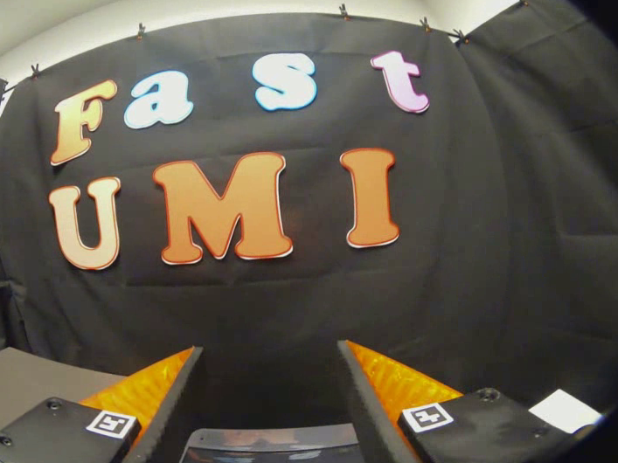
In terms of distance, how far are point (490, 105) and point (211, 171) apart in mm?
1088

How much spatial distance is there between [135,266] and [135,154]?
396mm

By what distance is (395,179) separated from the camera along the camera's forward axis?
0.811m

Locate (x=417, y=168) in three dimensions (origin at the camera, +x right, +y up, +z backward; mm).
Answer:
(339, 222, -824)

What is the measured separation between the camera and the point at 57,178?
700mm

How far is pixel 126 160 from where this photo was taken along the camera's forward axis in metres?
0.729

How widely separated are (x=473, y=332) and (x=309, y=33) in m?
1.381

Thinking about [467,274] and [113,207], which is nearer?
[113,207]

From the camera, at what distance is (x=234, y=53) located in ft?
2.573

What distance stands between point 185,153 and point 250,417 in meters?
1.014

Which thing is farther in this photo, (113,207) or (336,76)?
(336,76)

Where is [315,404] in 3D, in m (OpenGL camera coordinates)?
(0.043, -0.657, -0.794)

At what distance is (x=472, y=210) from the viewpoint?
848mm

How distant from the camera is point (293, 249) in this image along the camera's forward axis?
76.5cm

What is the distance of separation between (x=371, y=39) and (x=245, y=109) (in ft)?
2.062

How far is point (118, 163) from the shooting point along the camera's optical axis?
0.726m

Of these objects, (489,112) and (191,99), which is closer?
(191,99)

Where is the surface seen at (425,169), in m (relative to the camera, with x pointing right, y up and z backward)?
(0.368, 0.218, -0.828)

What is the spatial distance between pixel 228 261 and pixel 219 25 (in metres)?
1.015

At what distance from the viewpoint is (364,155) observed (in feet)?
2.623

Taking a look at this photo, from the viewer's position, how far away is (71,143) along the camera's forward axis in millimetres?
704
